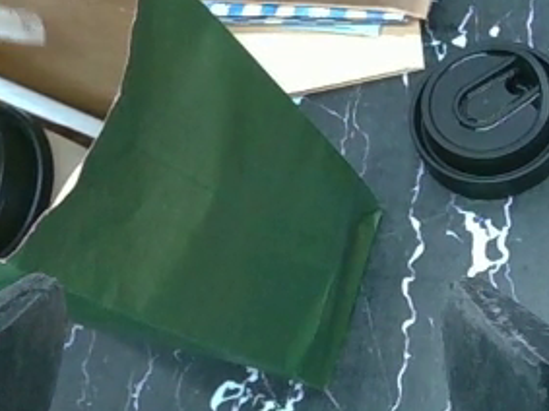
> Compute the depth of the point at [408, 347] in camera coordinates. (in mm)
455mm
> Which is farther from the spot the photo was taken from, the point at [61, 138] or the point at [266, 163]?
the point at [61, 138]
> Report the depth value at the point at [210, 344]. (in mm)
345mm
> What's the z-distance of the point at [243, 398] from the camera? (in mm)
481mm
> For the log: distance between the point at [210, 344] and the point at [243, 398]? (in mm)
147mm
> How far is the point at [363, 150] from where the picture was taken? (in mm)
505mm
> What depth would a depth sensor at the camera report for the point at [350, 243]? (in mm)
451mm
